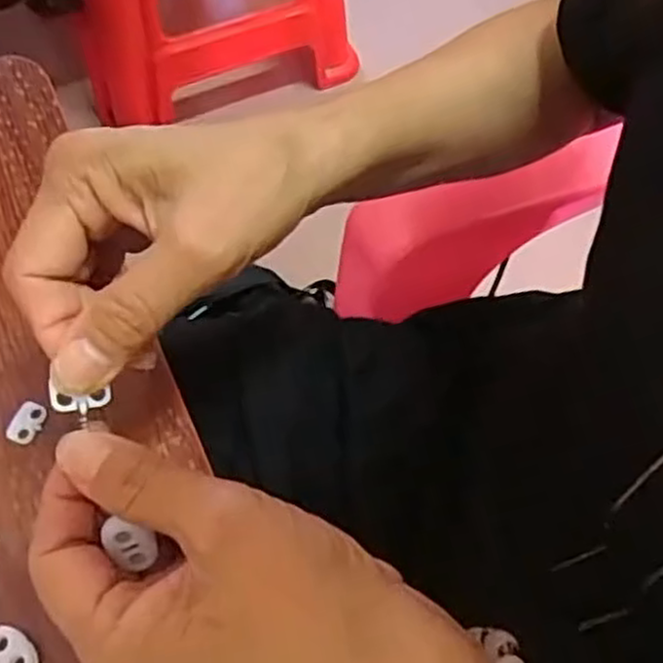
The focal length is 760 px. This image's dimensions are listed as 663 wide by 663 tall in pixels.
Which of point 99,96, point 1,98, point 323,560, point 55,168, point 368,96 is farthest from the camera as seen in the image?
point 99,96

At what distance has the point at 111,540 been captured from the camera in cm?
24.6

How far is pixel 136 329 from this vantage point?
0.238 meters

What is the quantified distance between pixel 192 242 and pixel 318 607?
11.2 cm

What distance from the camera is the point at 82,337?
23.8cm

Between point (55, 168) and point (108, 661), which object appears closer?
point (108, 661)

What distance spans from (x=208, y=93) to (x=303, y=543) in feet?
3.351

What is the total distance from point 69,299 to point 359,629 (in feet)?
0.443

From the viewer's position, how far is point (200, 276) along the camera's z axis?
23.7 cm

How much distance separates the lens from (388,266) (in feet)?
1.466

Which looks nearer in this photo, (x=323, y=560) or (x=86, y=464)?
(x=323, y=560)

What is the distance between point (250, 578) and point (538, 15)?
12.14 inches

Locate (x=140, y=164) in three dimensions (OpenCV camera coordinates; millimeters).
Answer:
(-61, -54, 240)

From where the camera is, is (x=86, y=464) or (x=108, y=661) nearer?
(x=108, y=661)

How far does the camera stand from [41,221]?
239mm

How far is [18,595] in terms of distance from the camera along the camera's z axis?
31.3cm

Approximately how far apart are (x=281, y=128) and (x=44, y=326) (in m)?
0.105

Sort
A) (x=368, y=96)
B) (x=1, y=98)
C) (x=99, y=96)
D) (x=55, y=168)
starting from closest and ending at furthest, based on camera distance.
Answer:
(x=55, y=168) → (x=368, y=96) → (x=1, y=98) → (x=99, y=96)

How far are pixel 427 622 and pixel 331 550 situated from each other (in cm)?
3.4

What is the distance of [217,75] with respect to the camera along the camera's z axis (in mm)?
1070

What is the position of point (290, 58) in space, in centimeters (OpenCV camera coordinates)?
(-6.2, -41.5, 113.6)

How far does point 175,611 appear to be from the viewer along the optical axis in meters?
0.218

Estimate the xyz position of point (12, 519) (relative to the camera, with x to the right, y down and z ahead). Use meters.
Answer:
(-0.136, 0.080, 0.327)
